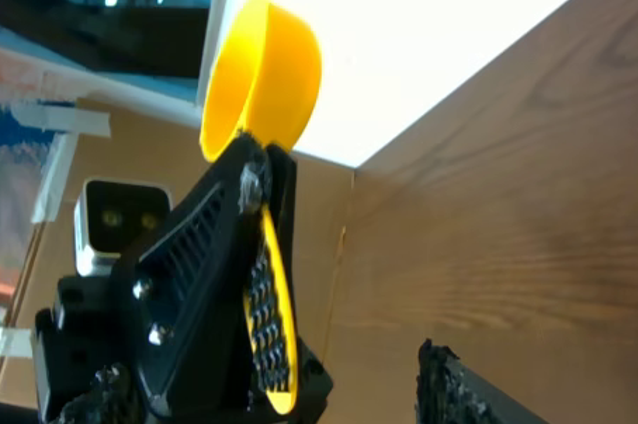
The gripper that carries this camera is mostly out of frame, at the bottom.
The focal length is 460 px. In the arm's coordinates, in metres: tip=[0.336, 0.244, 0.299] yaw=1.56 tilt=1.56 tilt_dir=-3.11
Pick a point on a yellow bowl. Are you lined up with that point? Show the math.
Yellow bowl: pixel (267, 70)
Spot straight below the gripper: right of the image
Offset right in the image ≈ 0.052 m, after correcting for the viewing angle (in raw pixels, the point is left of the landing spot)
Offset up in the image ≈ 0.090 m
Image right, in the arm's axes = (cos(yaw), sin(yaw)) = (cos(1.56), sin(1.56)) = (0.011, 1.000)
Image up, in the arm's axes = (-sin(yaw), cos(yaw)) = (-1.000, 0.011)
Move = offset right × image right + offset up × image up = 0.052 × (0.011, 1.000) + 0.090 × (-1.000, 0.011) = (-0.089, 0.053) m
Goal = tip + move = (0.336, 0.244) + (-0.089, 0.053) = (0.247, 0.297) m
Length of the move = √((-0.089)² + 0.053²) = 0.104 m
Lined up (within 0.02 m)? 0.104 ≥ 0.02, so no
